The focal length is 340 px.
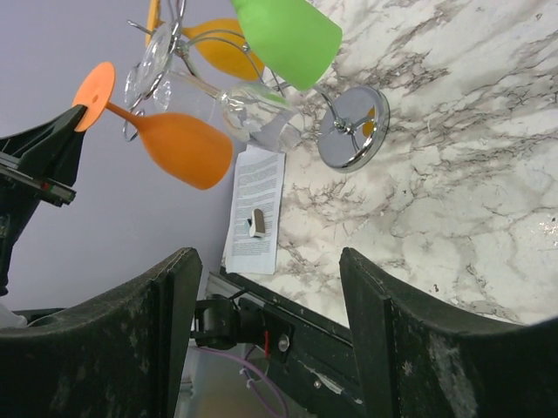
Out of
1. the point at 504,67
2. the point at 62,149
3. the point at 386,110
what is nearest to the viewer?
the point at 62,149

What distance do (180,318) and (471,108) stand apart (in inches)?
17.21

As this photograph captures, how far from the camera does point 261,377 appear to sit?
649 mm

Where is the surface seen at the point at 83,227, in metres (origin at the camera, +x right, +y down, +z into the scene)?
(-0.437, 0.036, 0.746)

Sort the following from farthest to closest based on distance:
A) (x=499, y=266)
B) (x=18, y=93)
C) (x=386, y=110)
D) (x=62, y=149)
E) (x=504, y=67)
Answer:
(x=18, y=93)
(x=386, y=110)
(x=504, y=67)
(x=499, y=266)
(x=62, y=149)

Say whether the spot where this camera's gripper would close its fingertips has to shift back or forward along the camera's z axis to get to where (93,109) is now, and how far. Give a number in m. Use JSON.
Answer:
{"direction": "forward", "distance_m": 0.174}

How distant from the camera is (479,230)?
383mm

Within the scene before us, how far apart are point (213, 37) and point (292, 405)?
0.58 m

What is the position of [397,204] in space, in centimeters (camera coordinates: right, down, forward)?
(16.3, -1.0, 48.1)

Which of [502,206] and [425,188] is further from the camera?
[425,188]

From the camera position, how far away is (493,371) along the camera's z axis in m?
0.04

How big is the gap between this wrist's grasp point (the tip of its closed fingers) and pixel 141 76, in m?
0.27

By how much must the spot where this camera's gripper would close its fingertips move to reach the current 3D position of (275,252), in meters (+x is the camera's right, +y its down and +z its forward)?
(-0.006, 0.065, 0.547)

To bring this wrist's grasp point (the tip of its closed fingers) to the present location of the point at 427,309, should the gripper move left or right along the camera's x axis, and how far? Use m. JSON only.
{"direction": "right", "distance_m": 0.039}

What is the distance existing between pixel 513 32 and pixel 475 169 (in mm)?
166

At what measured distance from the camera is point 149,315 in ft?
0.30

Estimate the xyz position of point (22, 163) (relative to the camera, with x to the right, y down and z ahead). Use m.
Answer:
(-0.238, -0.044, 0.310)

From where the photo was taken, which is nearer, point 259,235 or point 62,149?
point 62,149

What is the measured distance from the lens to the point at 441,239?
0.42 metres

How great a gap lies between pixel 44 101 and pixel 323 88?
1.883 feet

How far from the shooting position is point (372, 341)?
9.5 cm

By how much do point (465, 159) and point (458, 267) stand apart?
131 mm

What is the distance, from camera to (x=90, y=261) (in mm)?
758

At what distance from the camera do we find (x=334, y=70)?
663mm

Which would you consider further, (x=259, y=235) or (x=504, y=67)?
(x=259, y=235)

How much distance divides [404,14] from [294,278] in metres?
0.48

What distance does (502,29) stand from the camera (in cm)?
40.7
